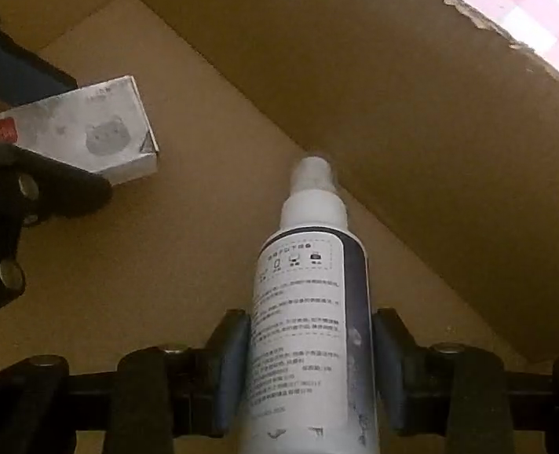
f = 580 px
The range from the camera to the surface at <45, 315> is 19 cm.
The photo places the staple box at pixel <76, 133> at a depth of 17 cm.
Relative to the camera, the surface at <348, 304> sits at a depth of 13 cm.
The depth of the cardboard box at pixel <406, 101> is 15 cm.
